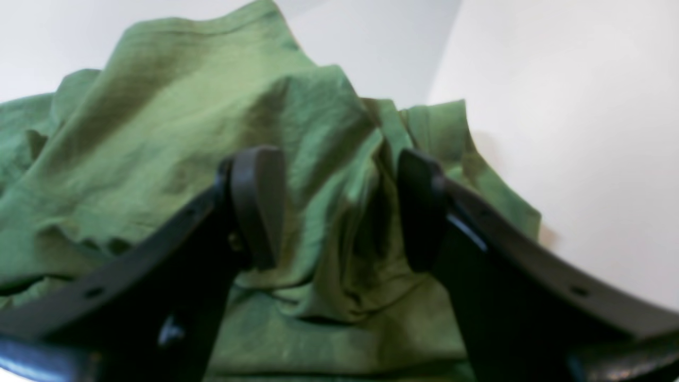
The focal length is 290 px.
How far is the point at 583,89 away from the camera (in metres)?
0.190

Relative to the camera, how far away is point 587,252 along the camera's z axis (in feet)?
0.529

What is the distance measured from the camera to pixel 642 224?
165 millimetres

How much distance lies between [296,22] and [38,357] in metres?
0.221

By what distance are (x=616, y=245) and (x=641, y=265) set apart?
1.6 centimetres

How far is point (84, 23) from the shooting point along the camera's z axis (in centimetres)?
21.0

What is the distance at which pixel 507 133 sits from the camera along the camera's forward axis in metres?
0.182

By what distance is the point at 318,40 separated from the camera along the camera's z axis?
203 millimetres

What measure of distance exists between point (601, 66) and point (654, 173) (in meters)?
0.079

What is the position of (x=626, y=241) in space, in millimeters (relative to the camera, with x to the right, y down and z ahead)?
(162, 29, 163)

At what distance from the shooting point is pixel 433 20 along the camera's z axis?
20.7cm

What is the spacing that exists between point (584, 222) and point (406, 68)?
0.142 m

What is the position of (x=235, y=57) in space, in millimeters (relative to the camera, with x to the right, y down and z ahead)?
(-63, -80, 173)

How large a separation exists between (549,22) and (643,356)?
243mm

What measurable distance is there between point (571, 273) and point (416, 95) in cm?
15.6

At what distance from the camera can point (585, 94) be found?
0.622 ft

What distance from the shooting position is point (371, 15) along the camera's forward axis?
8.23 inches

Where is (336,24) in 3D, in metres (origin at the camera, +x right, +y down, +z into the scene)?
(-0.003, -0.119, 0.207)
